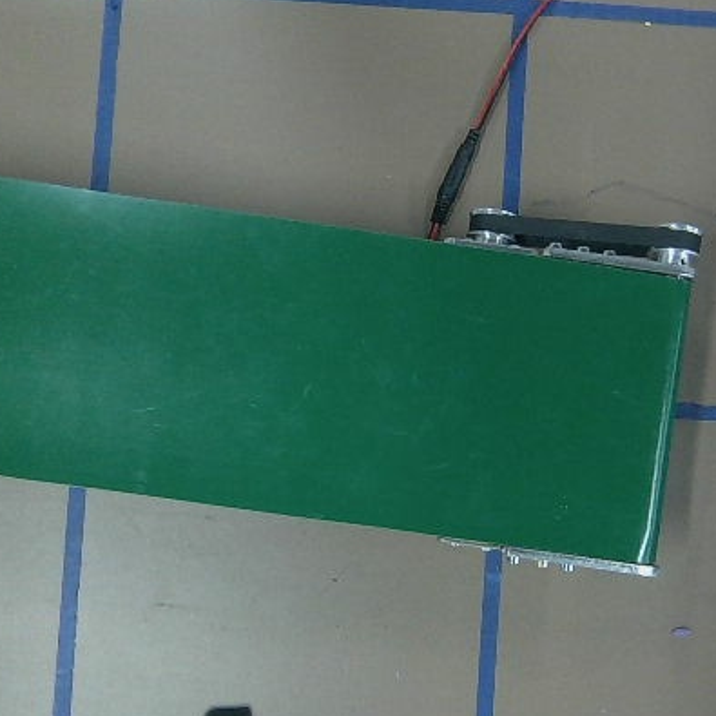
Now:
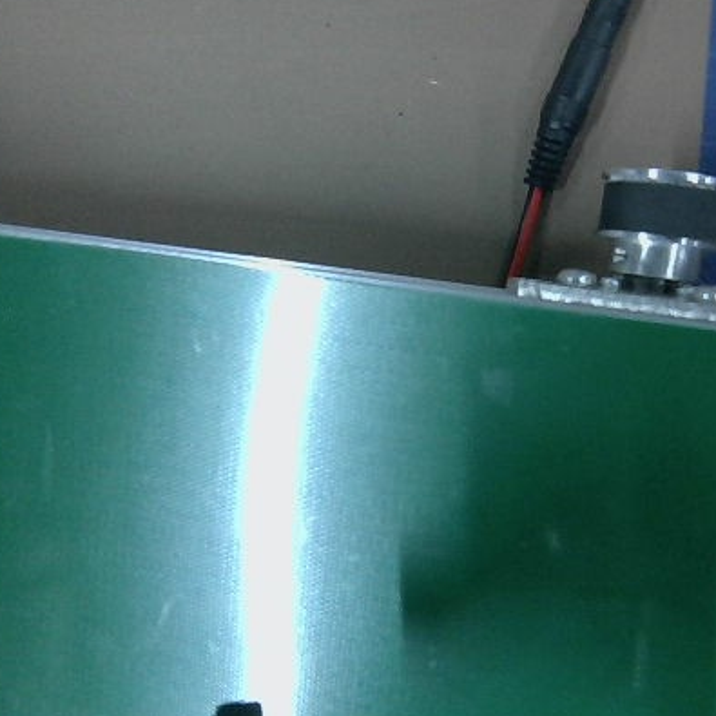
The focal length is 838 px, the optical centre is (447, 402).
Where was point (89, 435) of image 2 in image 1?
[266, 298]
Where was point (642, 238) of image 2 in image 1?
[486, 233]
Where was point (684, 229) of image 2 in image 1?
[502, 230]
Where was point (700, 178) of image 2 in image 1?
[507, 213]
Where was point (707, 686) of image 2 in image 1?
[518, 383]
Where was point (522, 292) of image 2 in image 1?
[450, 242]
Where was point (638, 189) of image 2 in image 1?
[485, 215]
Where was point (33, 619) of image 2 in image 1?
[229, 382]
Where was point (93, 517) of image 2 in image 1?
[264, 333]
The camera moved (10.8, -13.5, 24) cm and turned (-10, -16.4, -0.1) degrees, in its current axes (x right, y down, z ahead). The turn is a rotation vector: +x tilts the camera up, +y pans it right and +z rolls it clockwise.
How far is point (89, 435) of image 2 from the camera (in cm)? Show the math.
Same point in image 1: (266, 298)
Lens distortion: small
Without the rotation = (266, 298) rotated by (10, 16.4, 0.1) degrees = (507, 147)
Shift in x = 507 - 89 = 418 px
Pixels from centre = 507 - 447 = 60 px
Depth = (focal length · move right - pixels from centre · move ahead) / shift = (838 · 10.8 - 60 · 24) / 418 = (9050.4 - 1440) / 418 = 7610.4 / 418 = 18.2 cm
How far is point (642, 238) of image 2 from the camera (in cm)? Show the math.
Same point in image 1: (486, 233)
Lens distortion: small
Without the rotation = (486, 233) rotated by (10, 16.4, 0.1) degrees = (747, 58)
Shift in y = 58 - 238 = -180 px
Pixels from centre = 58 - 402 = -344 px
Depth = (focal length · move down - pixels from centre · move ahead) / shift = (838 · (-13.5) - (-344) · 24) / (-180) = (-11313 - (-8256)) / (-180) = -3057 / (-180) = 17.0 cm
